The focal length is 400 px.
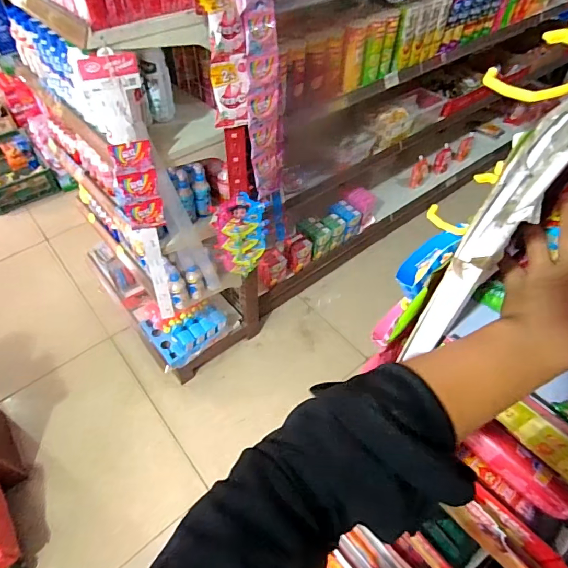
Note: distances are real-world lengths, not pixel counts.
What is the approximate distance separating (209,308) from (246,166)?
660mm

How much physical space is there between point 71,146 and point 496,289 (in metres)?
1.30

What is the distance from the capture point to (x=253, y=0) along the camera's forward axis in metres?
0.75

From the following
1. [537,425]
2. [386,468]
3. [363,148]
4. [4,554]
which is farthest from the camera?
[363,148]

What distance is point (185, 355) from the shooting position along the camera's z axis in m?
1.45

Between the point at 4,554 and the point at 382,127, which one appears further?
the point at 382,127

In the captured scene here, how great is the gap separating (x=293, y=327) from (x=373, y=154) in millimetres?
821

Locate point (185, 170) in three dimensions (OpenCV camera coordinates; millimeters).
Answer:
(-264, -301, 1031)

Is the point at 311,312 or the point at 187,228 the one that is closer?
the point at 187,228

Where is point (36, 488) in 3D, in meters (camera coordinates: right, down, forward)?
(-0.876, 0.716, 1.376)

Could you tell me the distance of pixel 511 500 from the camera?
1.539 feet

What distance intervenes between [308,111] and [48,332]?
4.753 feet

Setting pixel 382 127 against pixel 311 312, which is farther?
pixel 311 312

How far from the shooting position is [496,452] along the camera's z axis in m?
0.47

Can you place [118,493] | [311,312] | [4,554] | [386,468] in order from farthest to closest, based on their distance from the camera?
1. [311,312]
2. [118,493]
3. [4,554]
4. [386,468]

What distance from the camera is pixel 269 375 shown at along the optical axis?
1.63 meters

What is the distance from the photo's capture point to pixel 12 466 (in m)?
1.36

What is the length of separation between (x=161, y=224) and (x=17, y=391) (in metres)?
1.20

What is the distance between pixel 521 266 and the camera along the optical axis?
387 millimetres

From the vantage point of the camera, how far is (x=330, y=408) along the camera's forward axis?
0.28m

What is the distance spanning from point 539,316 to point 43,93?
1252 millimetres

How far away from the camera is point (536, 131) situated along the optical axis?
0.824ft

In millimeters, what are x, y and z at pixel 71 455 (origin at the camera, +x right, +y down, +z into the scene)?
(-796, 634, 1456)
